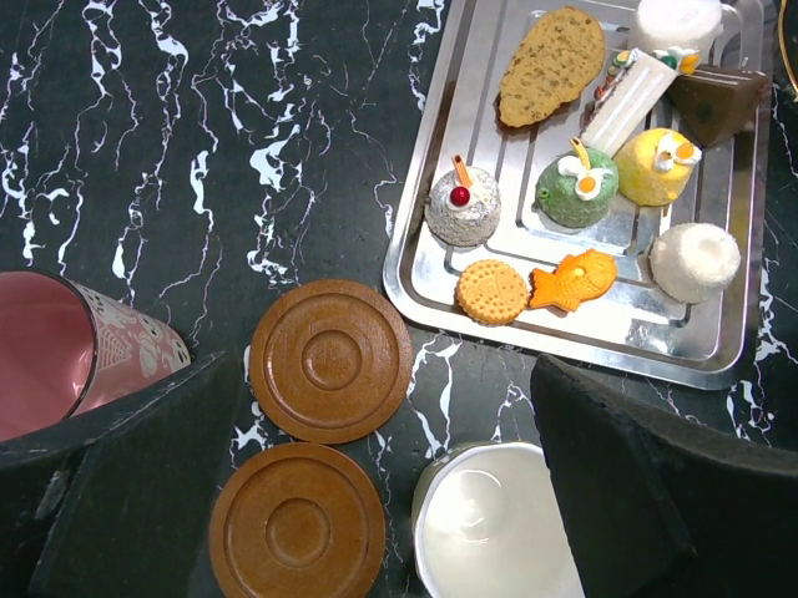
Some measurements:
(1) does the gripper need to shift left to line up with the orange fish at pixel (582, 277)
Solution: no
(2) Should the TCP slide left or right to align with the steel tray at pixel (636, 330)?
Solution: right
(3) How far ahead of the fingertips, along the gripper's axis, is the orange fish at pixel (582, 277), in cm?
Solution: 14.5 centimetres
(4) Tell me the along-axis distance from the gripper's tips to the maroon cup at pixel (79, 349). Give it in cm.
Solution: 10.0 centimetres
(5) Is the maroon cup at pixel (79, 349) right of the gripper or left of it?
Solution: left
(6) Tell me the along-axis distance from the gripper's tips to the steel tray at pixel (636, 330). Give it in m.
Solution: 0.123 metres
